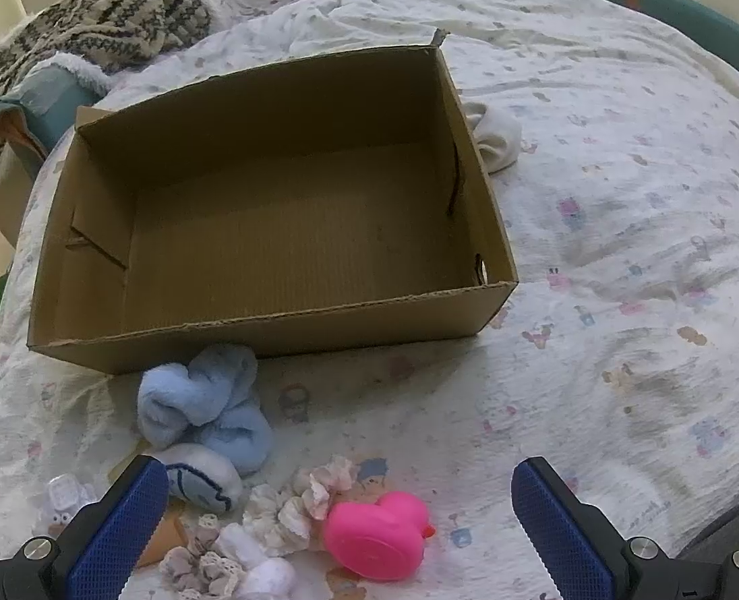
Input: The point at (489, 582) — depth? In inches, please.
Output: 6.1
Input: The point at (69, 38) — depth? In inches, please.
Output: 20.5
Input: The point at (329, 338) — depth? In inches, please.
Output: 9.3
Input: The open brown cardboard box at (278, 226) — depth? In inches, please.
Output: 12.6
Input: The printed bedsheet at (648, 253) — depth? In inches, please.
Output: 11.5
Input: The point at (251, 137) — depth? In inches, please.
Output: 12.3
